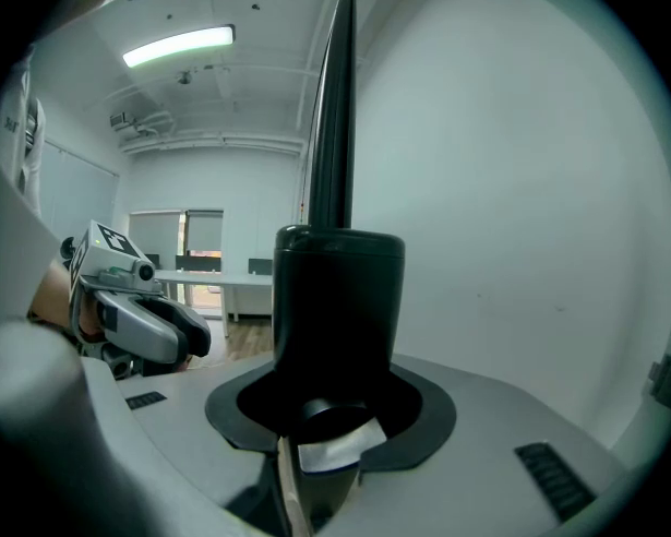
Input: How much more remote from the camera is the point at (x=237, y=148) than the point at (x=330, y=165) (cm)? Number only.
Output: 202
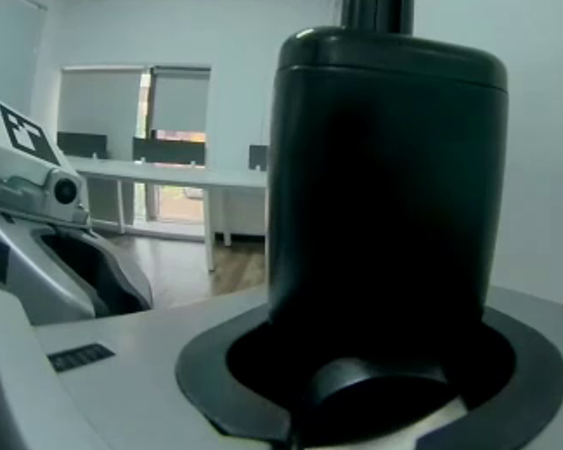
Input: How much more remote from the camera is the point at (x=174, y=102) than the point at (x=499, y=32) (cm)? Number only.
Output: 220
